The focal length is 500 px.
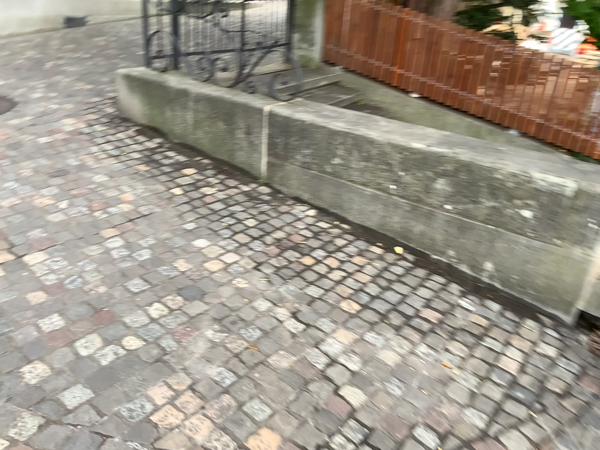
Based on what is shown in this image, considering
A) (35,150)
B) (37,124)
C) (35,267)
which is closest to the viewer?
(35,267)

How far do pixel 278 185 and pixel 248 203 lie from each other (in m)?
0.30

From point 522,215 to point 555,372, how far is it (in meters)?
0.79

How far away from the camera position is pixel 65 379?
5.88 ft

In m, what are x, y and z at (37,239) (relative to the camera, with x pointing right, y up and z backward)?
(-1.31, -0.07, -2.52)

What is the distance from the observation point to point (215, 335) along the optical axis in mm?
2109

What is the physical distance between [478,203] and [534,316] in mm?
649

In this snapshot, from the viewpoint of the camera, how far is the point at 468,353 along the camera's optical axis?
2.24m

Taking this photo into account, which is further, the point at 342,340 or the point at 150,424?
the point at 342,340

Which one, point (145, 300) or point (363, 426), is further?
point (145, 300)

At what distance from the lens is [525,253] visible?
261 centimetres

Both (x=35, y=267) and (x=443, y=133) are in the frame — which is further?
(x=443, y=133)

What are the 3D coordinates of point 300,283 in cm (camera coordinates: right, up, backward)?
(3, -30, -255)

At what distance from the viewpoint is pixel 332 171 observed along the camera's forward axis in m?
3.16

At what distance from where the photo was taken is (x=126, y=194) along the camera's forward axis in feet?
10.4

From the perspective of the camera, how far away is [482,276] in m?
2.78

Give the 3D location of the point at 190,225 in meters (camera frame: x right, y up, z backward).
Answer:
(-0.62, 0.00, -2.93)

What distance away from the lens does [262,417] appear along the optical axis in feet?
5.75

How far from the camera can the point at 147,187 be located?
328 centimetres

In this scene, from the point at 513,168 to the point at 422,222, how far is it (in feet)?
1.94

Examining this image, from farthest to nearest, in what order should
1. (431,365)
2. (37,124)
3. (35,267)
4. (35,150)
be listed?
1. (37,124)
2. (35,150)
3. (35,267)
4. (431,365)

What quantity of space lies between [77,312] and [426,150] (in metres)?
1.97

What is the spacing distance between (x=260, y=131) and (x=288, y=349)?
1.77 metres
